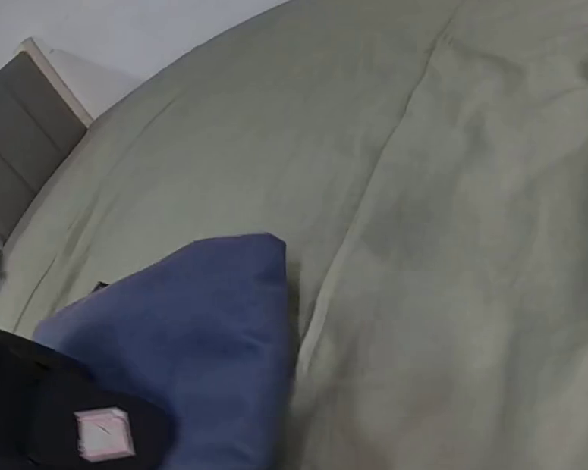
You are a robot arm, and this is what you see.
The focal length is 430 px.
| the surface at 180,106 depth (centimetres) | 68.9 |
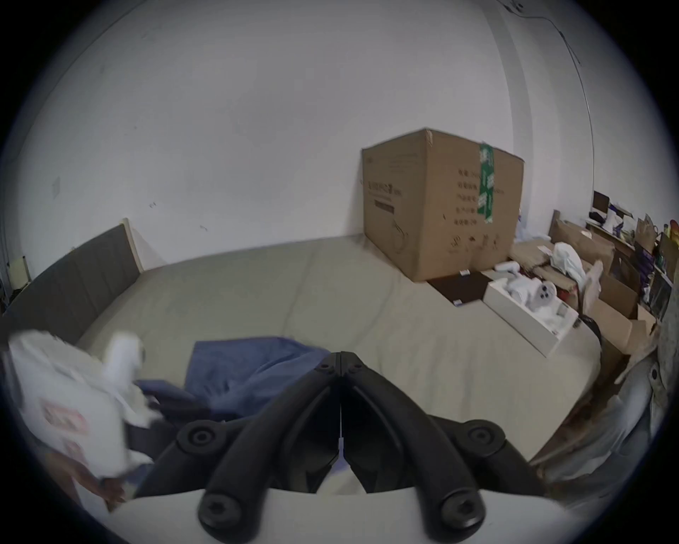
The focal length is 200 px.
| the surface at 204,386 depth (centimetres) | 31.1 |
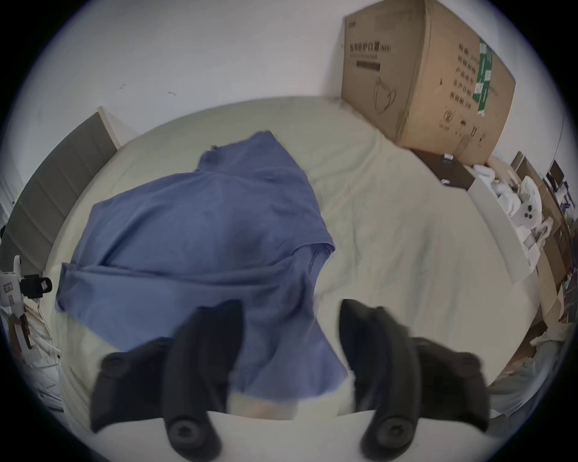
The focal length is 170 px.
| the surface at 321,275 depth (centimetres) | 19.2 |
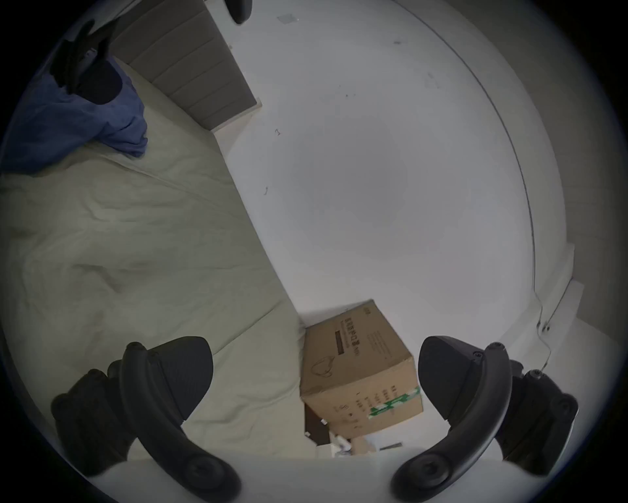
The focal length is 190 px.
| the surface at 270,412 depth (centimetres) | 38.9 |
